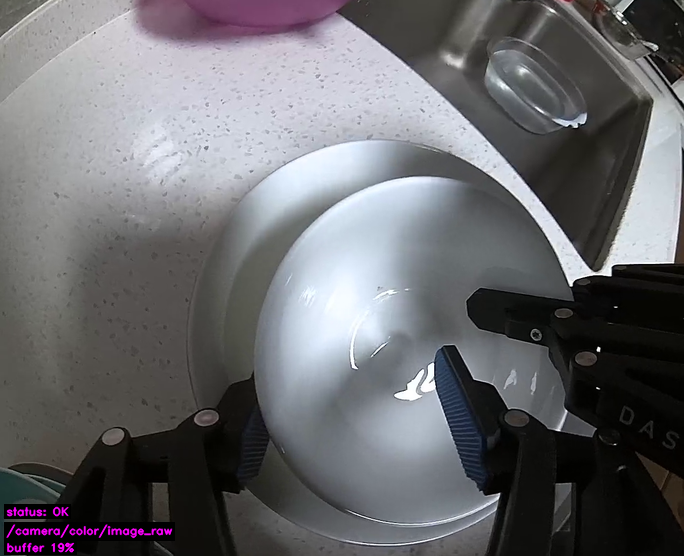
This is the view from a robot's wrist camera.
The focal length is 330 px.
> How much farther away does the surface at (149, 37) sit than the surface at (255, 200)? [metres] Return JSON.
{"value_m": 0.050}
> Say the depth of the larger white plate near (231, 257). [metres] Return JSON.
{"value_m": 0.119}
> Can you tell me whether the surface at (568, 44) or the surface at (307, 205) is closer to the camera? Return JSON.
{"value": "surface at (307, 205)"}
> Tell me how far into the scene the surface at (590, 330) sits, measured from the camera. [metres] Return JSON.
{"value_m": 0.093}
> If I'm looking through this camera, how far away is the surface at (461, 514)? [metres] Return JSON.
{"value_m": 0.089}
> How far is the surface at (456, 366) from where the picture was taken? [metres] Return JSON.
{"value_m": 0.101}
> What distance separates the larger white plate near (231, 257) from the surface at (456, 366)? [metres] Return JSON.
{"value_m": 0.088}
